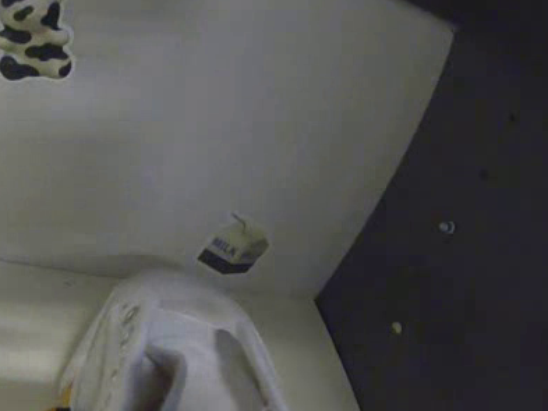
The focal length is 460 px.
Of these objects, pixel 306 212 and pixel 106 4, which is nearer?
pixel 106 4

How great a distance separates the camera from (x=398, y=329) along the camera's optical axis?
0.224 metres

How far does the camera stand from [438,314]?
0.202 m

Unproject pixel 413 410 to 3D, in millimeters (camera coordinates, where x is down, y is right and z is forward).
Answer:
(107, 80, 193)

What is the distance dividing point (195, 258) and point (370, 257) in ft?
0.339

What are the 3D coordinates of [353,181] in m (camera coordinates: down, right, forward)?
(-0.015, 0.046, 0.252)

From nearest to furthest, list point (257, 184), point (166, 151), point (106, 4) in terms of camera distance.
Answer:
point (106, 4) < point (166, 151) < point (257, 184)

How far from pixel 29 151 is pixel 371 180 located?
0.605 ft

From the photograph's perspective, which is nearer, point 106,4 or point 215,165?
point 106,4

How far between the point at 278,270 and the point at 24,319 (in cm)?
15.3

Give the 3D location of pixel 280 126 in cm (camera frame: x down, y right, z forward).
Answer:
(-4.3, 0.5, 21.8)

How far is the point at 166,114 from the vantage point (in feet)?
0.639

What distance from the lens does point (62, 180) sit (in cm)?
19.5

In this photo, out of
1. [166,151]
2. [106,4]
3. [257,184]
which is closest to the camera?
[106,4]

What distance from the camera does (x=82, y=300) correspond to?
21.6 centimetres

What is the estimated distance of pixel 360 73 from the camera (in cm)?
21.4

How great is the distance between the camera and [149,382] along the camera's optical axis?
0.376ft

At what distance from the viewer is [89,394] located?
0.365 feet

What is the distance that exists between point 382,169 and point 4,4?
0.697 ft

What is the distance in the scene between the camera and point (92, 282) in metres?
0.230

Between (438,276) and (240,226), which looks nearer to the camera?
(438,276)

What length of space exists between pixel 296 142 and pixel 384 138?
0.053 m

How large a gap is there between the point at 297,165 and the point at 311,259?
0.076 m
